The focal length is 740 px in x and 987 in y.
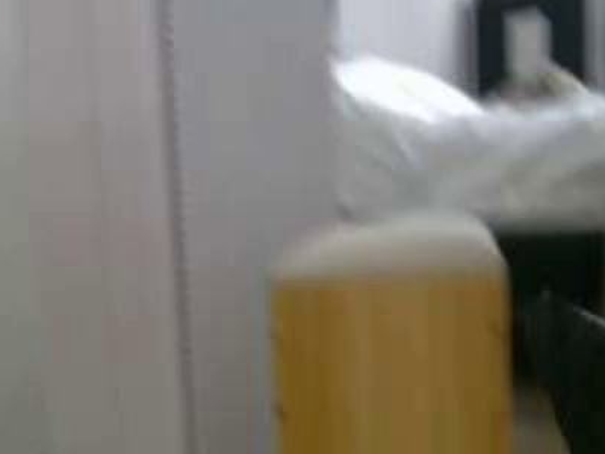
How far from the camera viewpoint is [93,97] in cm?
102.8

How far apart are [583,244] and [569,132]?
22.7 centimetres

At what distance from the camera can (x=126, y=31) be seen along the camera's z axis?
0.992 m

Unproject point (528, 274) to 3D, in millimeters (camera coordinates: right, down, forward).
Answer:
(606, 104, 2148)

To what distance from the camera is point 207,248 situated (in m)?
1.056

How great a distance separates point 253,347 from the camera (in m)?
1.163

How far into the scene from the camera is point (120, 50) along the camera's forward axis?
0.998 m

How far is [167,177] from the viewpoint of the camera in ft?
3.229

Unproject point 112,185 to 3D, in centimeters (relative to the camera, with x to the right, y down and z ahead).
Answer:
(-27.1, -4.5, 101.9)

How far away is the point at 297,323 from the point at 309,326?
0.52 inches

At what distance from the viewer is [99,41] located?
3.339 ft

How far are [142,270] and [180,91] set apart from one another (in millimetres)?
191

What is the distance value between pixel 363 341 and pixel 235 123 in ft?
1.466

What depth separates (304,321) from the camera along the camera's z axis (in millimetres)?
779

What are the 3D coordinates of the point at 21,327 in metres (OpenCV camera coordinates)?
(-0.613, 0.161, 1.518)

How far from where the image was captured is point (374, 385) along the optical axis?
0.765m

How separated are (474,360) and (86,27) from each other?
63.0cm
